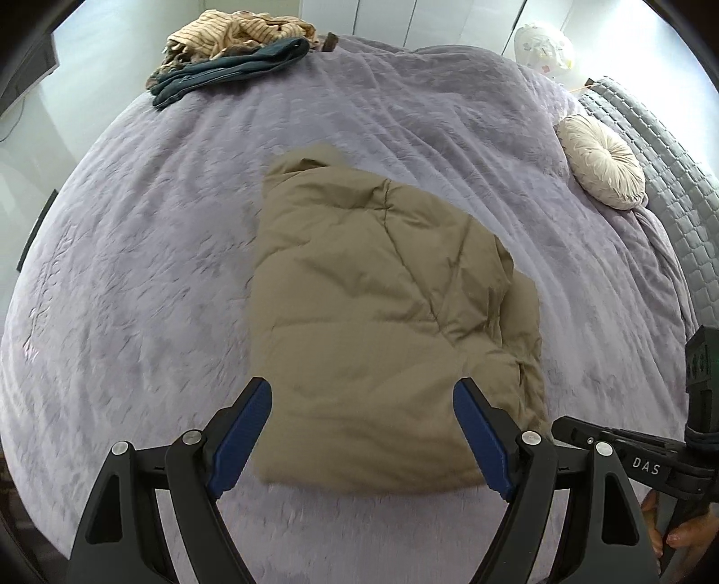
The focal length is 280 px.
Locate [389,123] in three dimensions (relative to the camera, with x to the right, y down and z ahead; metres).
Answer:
(0.059, -0.404, 0.519)

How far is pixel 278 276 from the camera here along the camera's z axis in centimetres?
22.1

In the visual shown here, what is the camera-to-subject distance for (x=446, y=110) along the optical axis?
52.7 centimetres

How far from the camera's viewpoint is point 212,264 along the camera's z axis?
0.315m

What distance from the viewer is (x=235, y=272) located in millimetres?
316

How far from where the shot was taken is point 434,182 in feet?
1.502

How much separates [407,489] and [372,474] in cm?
3.2

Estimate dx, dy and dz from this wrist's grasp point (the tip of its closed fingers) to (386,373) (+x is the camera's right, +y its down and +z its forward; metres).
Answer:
(0.017, 0.013, 0.062)

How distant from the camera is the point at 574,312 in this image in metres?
0.400

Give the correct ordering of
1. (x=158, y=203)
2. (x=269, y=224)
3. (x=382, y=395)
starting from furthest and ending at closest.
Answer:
1. (x=158, y=203)
2. (x=269, y=224)
3. (x=382, y=395)

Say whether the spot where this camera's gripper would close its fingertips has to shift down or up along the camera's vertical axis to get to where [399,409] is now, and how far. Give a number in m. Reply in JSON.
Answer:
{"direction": "down", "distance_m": 0.035}

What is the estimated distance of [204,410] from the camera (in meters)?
0.252

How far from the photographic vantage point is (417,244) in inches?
9.38

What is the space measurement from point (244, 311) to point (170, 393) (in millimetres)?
135

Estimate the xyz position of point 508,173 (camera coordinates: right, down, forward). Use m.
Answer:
(0.326, -0.298, 0.512)

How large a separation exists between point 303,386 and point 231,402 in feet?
0.431

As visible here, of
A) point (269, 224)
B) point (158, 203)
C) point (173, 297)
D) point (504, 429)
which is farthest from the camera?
point (158, 203)

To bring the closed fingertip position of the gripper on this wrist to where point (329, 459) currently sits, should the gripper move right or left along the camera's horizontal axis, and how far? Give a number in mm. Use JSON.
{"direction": "left", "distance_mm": 23}

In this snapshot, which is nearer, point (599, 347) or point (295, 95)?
point (599, 347)

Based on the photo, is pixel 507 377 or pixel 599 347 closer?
pixel 507 377

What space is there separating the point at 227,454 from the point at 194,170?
1.576 ft

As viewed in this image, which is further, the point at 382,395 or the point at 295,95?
the point at 295,95

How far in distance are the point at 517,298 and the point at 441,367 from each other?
0.500 feet

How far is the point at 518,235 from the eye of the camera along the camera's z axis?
17.76 inches

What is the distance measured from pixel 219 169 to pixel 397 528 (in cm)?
56.8

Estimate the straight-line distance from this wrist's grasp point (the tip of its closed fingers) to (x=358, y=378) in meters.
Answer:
0.060

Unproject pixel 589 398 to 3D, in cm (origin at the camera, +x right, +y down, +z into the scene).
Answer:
(38.3, 15.6, 33.4)
